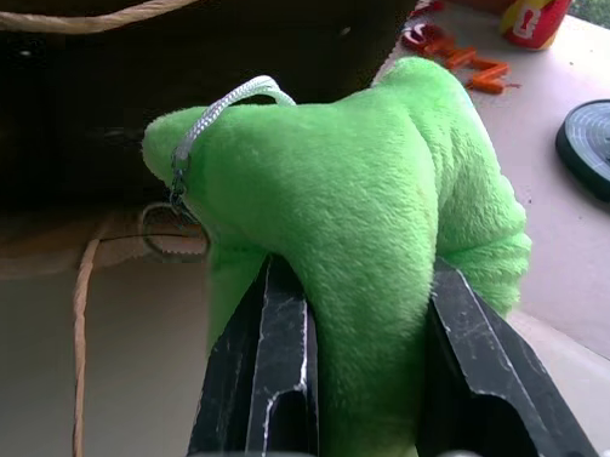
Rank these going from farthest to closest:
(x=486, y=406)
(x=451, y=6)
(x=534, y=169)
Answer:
(x=451, y=6)
(x=534, y=169)
(x=486, y=406)

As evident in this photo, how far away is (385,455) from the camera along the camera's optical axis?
0.234 feet

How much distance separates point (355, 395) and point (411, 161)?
3.8 centimetres

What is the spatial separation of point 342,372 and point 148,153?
0.205 feet

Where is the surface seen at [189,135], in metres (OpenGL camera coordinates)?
(-0.022, 0.018, -0.092)

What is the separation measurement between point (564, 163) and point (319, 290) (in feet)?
1.109

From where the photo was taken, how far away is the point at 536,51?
438 millimetres

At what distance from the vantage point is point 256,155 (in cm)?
8.3

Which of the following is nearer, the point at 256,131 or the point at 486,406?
the point at 486,406

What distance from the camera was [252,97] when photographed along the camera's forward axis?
129mm

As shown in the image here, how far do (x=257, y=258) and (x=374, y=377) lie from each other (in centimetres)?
3.2

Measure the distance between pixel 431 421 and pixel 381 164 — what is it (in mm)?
39

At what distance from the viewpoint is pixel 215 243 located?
9.7 cm

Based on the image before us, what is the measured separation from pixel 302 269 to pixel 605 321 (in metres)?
0.259

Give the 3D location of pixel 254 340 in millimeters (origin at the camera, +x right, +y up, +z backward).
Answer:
(-7, -15, -64)

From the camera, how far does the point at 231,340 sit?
0.064 metres

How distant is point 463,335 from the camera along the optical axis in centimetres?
6.4

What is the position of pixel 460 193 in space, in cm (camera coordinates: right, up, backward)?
(3.1, 0.7, -9.5)

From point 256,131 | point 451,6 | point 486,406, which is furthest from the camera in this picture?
point 451,6

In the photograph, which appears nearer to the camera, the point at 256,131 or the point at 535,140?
the point at 256,131

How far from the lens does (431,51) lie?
16.73 inches

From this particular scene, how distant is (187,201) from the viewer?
9.9 centimetres

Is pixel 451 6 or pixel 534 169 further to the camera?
pixel 451 6
